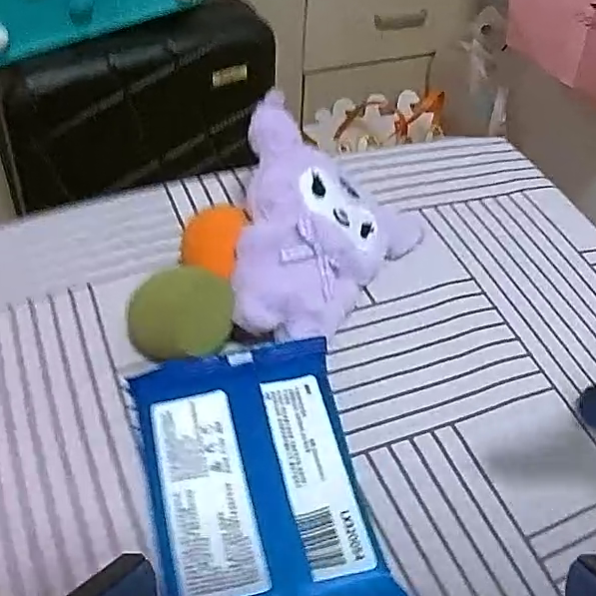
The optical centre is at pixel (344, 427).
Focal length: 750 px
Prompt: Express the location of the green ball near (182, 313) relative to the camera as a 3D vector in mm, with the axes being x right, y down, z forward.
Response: (-67, -32, 289)

